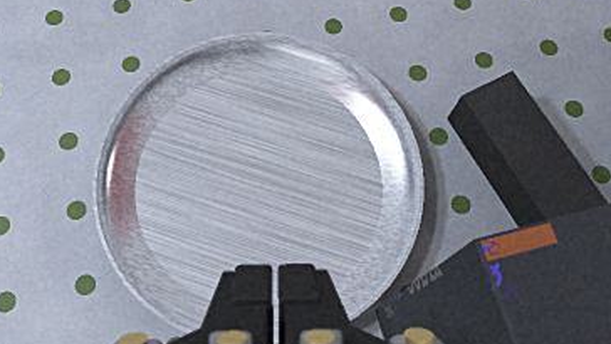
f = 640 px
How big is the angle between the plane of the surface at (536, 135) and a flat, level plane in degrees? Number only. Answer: 0
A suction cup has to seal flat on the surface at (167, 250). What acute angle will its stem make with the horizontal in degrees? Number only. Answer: 90
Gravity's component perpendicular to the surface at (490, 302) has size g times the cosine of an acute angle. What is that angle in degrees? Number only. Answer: 89
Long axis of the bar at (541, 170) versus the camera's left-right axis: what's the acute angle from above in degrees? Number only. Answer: 62
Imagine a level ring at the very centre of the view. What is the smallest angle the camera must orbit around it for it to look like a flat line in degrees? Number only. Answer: 71
